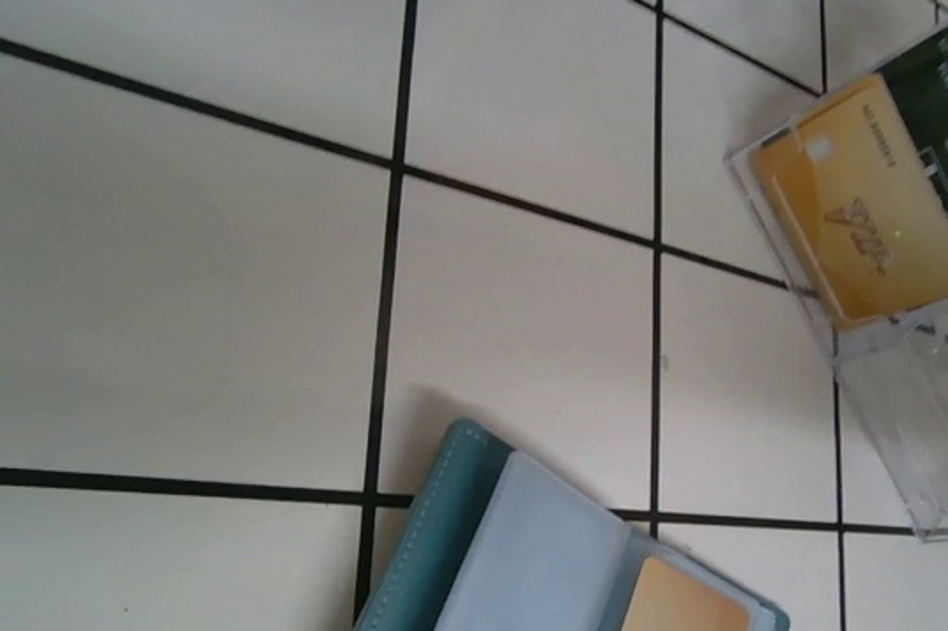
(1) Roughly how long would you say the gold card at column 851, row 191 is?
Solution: 8.6 centimetres
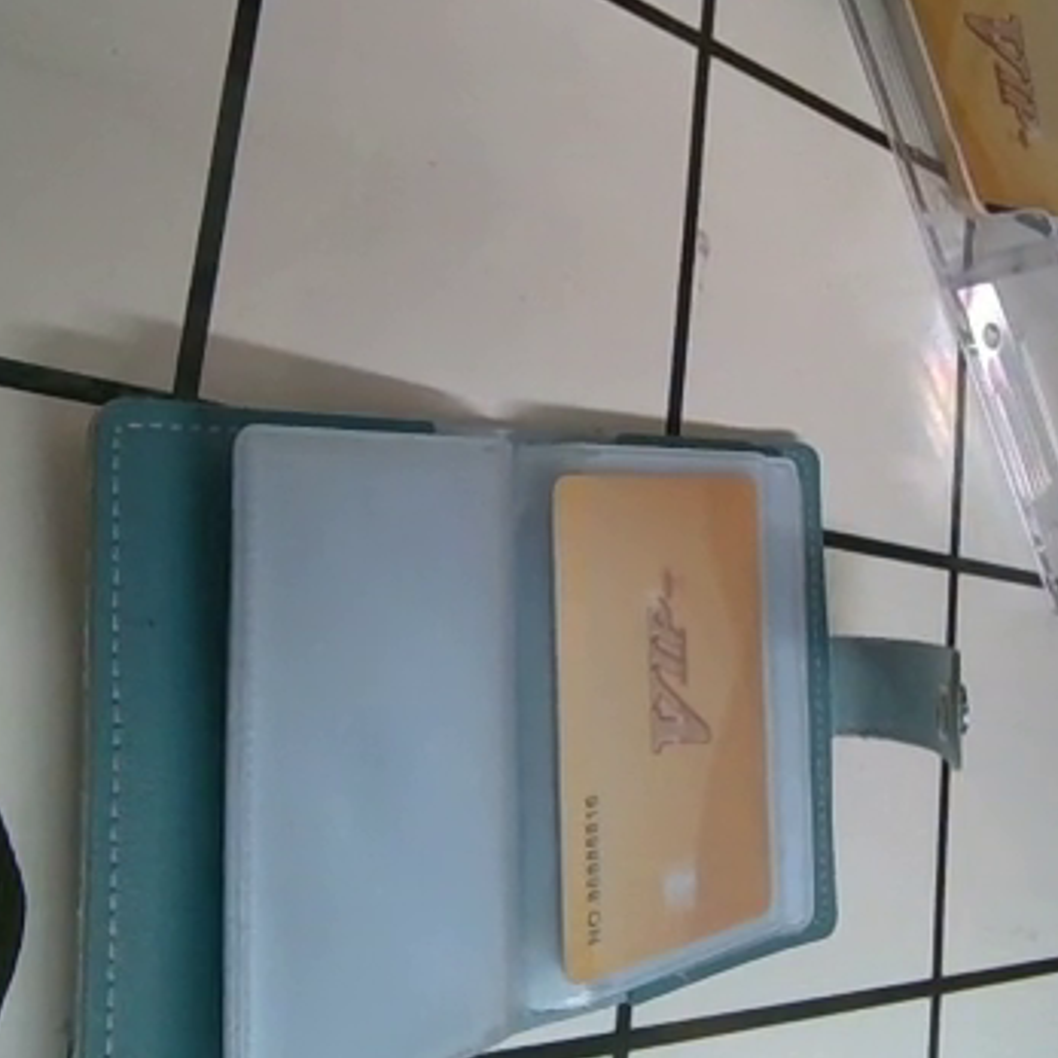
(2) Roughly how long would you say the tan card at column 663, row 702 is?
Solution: 8.6 centimetres
